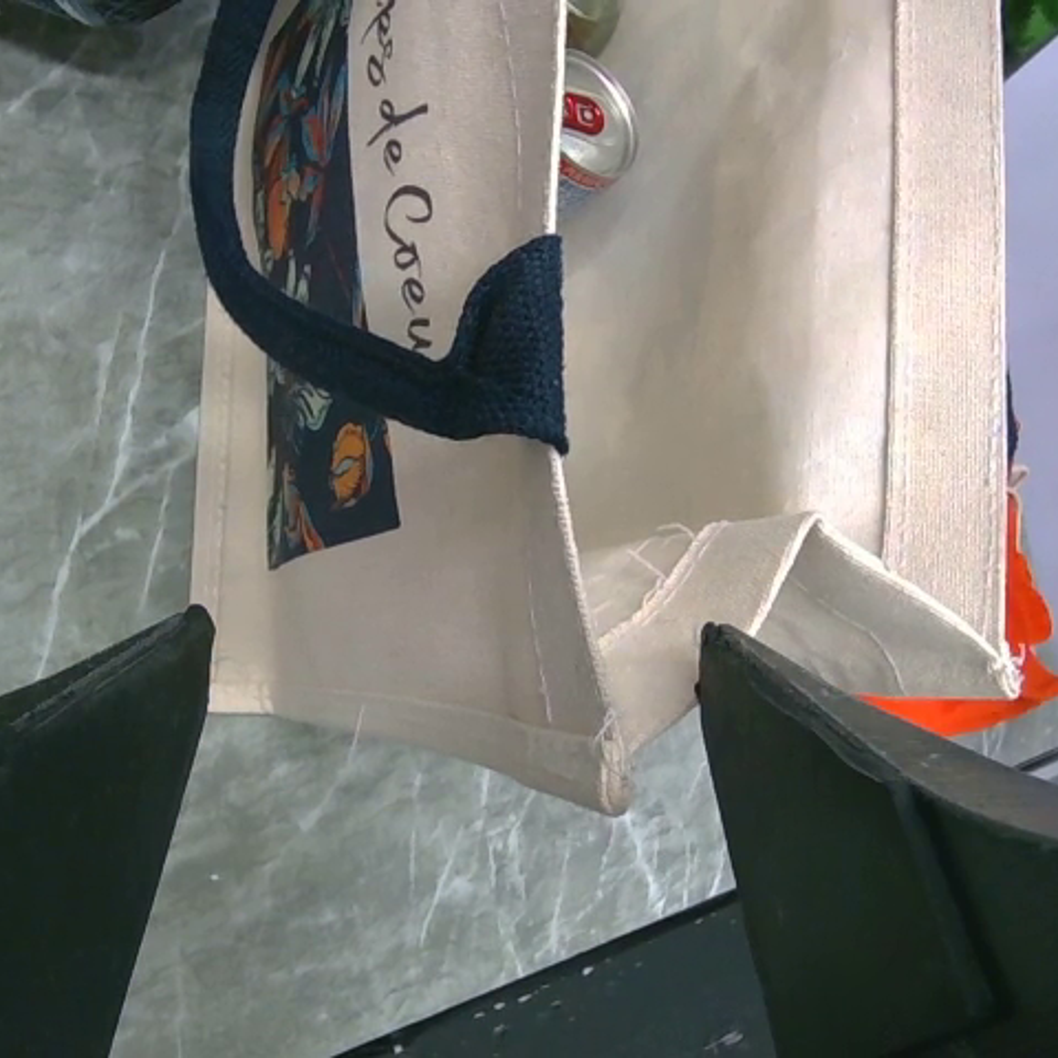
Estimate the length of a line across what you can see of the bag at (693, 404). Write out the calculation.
Real size ≈ 28.9 cm
Endpoints: (202, 407), (1002, 403)
Size in the image = √((1002 − 202)² + (407 − 403)²) = 800 px
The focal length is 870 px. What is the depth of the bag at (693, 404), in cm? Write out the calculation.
Distance = focal length × real size ÷ size in the image = 870 × 28.9 ÷ 800 = 31.4 cm
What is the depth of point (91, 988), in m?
0.107
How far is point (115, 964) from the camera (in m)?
0.114
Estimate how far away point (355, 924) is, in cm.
35.9
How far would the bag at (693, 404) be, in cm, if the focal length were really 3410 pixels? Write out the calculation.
Distance = focal length × real size ÷ size in the image = 3410 × 28.9 ÷ 800 = 123.2 cm
